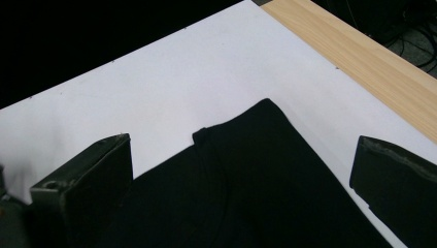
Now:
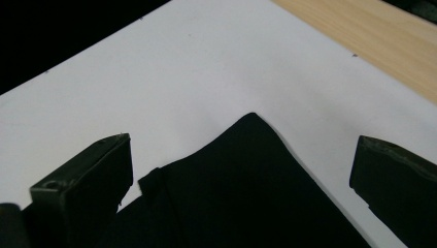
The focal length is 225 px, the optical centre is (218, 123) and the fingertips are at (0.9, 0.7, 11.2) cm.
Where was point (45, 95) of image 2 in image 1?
[114, 78]
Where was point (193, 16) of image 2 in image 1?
[225, 30]
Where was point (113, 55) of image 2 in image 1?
[165, 53]
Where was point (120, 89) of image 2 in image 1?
[171, 78]
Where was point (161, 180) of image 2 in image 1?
[207, 136]
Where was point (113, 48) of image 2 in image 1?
[165, 48]
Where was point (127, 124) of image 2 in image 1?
[178, 101]
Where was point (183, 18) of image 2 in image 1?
[218, 31]
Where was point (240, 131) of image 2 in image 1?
[258, 110]
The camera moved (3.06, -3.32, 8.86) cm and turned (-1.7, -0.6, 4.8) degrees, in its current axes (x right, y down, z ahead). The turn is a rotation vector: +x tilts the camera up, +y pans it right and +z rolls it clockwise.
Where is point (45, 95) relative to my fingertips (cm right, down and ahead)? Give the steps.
Same point in image 1: (114, 78)
Lens distortion: small
Without the rotation = (114, 78) rotated by (1.7, 0.6, -4.8) degrees = (113, 80)
Disparity in x = 113 - 45 = 68 px
Pixels from centre = 113 - 218 = -105 px
Depth = (focal length · move right - pixels from centre · move ahead) / disparity = (225 · 3.06 - (-105) · 8.86) / 68 = (688.5 - (-930.3)) / 68 = 1618.8 / 68 = 23.8 cm
Right of the camera ≈ -18.5 cm
Down from the camera ≈ -3.0 cm
From the fingertips = (right, down, depth) - fingertips = (-18.5, -3.0, 23.8) - (0.9, 0.7, 11.2) = (-19.4, -3.7, 12.6) cm
Would the fingertips close on that exact spot? no
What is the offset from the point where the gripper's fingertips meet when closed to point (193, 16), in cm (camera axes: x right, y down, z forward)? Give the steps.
Same point in image 1: (225, 30)
Lens distortion: small
Without the rotation = (225, 30) rotated by (1.7, 0.6, -4.8) degrees = (219, 22)
Disparity in x = 219 - 193 = 26 px
Pixels from centre = 219 - 218 = 1 px
Depth = (focal length · move right - pixels from centre · move ahead) / disparity = (225 · 3.06 - 1 · 8.86) / 26 = (688.5 - 8.86) / 26 = 679.64 / 26 = 26.1 cm
Right of the camera ≈ -2.9 cm
Down from the camera ≈ -12.6 cm
From the fingertips = (right, down, depth) - fingertips = (-2.9, -12.6, 26.1) - (0.9, 0.7, 11.2) = (-3.8, -13.3, 14.9) cm
Would the fingertips close on that exact spot? no
